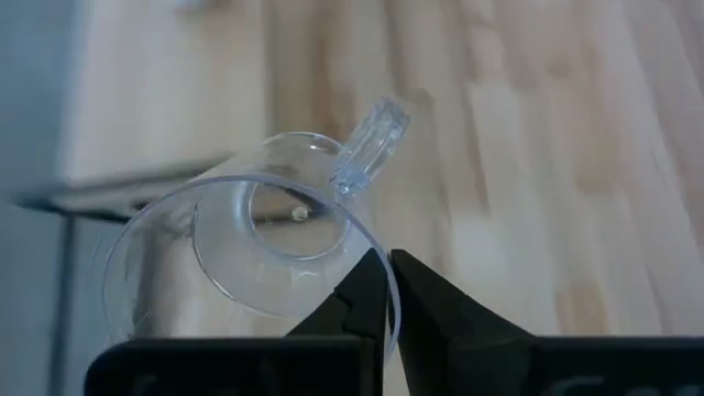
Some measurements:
Q: What distance separates the tumbler at pixel column 248, row 259 from the spot at column 595, row 182?
Options: 530 mm | 247 mm | 362 mm | 169 mm
A: 362 mm
Q: How far into the scene is the tumbler at pixel column 248, row 259, counting from the camera?
Options: 56 mm | 298 mm | 170 mm | 97 mm
A: 170 mm
Q: How far does the spot at column 631, row 330 lie from the point of view of this shot?
Options: 157 mm | 74 mm | 715 mm | 335 mm
A: 335 mm
Q: what is distance of the spot at column 595, row 182 to the camera
Options: 366 mm | 619 mm
A: 366 mm
Q: Need depth of the spot at column 455, row 70 from the camera.
Options: 2665 mm | 416 mm | 1435 mm | 773 mm
A: 416 mm
Q: whats closer to the camera the spot at column 669, row 201 or the spot at column 525, row 50
Options: the spot at column 669, row 201 | the spot at column 525, row 50
A: the spot at column 669, row 201
